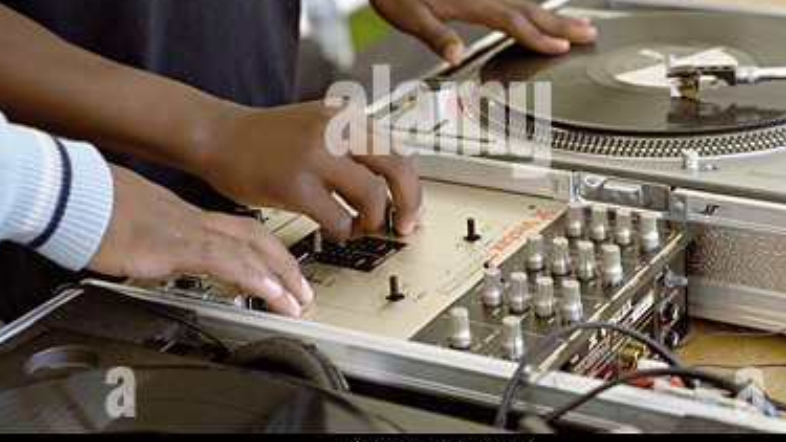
is the striped sleeve cuff nearer to camera compared to the record platter at [659, 118]
Answer yes or no.
yes

Checking: how far is the spot at pixel [72, 162] from my camera right now? Roughly is fine. Reply in plain English.
The spot at pixel [72, 162] is at a depth of 1.2 m.

From the camera's point of view, which is nearer: the spot at pixel [76, 24] or the spot at pixel [95, 306]? Reply in plain English.
Comparing the spot at pixel [76, 24] and the spot at pixel [95, 306], the smaller distance from the camera belongs to the spot at pixel [95, 306].

